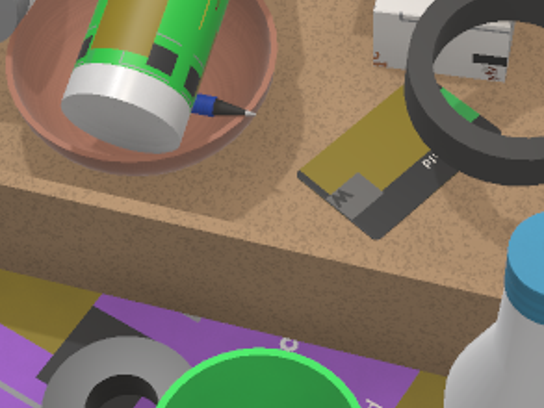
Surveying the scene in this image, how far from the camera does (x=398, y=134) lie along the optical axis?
794 millimetres

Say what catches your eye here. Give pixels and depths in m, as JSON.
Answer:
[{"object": "card", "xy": [383, 165], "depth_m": 0.785}]

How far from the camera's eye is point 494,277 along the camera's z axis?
0.749m

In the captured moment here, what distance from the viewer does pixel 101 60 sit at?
2.340 feet

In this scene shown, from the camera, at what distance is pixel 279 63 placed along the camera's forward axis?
823mm

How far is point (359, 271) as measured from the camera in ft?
2.212

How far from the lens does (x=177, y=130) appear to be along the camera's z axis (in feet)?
2.362

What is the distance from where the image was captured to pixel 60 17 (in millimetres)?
812
